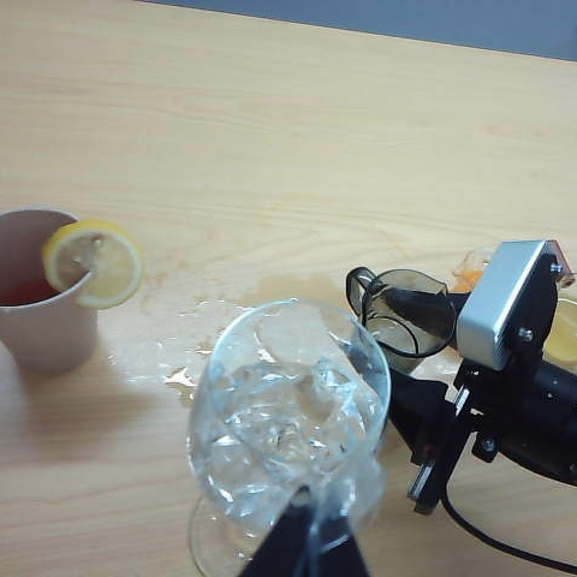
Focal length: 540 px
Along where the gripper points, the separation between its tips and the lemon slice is 8.7 in.
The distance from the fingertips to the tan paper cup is 11.2 in.
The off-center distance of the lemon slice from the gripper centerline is 5.8 in to the left.
